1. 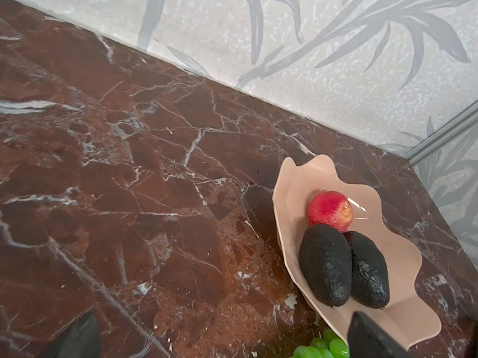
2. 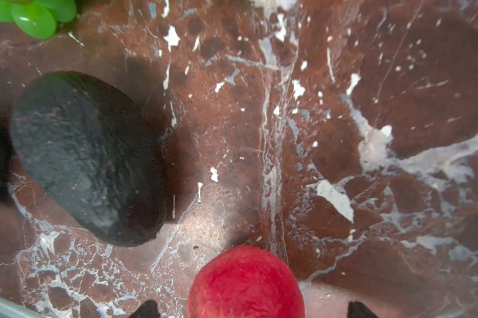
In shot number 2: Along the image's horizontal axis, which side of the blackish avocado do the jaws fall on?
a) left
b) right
b
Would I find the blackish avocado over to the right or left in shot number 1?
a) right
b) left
a
